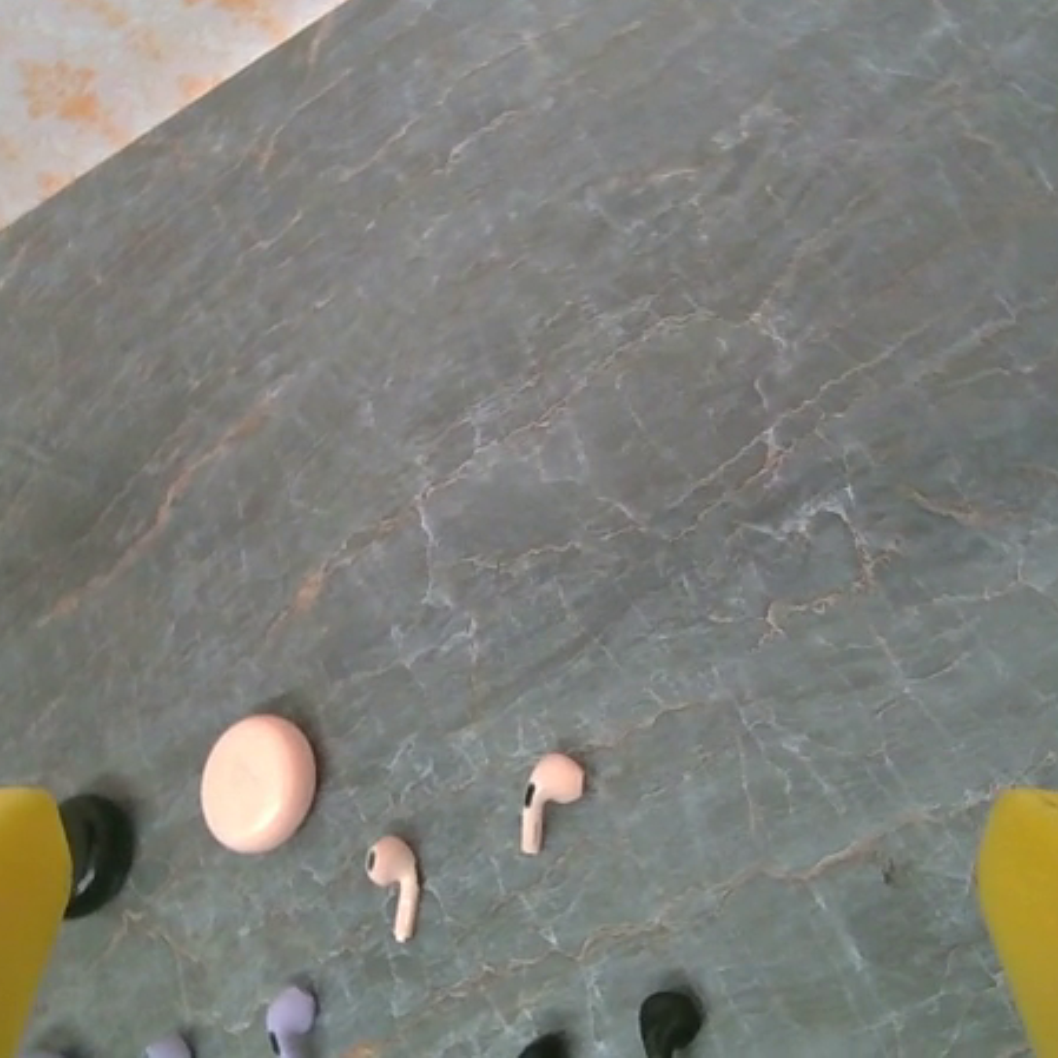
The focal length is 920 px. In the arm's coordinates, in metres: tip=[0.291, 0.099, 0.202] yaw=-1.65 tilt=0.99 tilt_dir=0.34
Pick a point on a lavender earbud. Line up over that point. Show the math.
Lavender earbud: at (291, 1019)
Going straight down, the gripper lands at: (901, 860)
Gap right in the image ≈ -0.201 m
Gap up in the image ≈ -0.046 m
Image right, in the arm's axes = (cos(yaw), sin(yaw)) = (cos(-1.65), sin(-1.65)) = (-0.079, -0.997)
Image up, in the arm's axes = (-sin(yaw), cos(yaw)) = (0.997, -0.079)
Move = gap right × image right + gap up × image up = -0.201 × (-0.079, -0.997) + (-0.046) × (0.997, -0.079) = (-0.030, 0.204) m
New position = tip + move = (0.291, 0.099) + (-0.030, 0.204) = (0.261, 0.303) m
Distance to move = √((-0.030)² + 0.204²) = 0.206 m
Already lined up (within 0.02 m)? 0.206 ≥ 0.02, so no
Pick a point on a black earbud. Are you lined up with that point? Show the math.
Black earbud: at (672, 1019)
Going straight down, the gripper lands at: (901, 860)
Gap right in the image ≈ -0.064 m
Gap up in the image ≈ -0.039 m
Image right, in the arm's axes = (cos(yaw), sin(yaw)) = (cos(-1.65), sin(-1.65)) = (-0.079, -0.997)
Image up, in the arm's axes = (-sin(yaw), cos(yaw)) = (0.997, -0.079)
Move = gap right × image right + gap up × image up = -0.064 × (-0.079, -0.997) + (-0.039) × (0.997, -0.079) = (-0.034, 0.067) m
New position = tip + move = (0.291, 0.099) + (-0.034, 0.067) = (0.257, 0.166) m
Distance to move = √((-0.034)² + 0.067²) = 0.075 m
Lined up (within 0.02 m)? 0.075 ≥ 0.02, so no
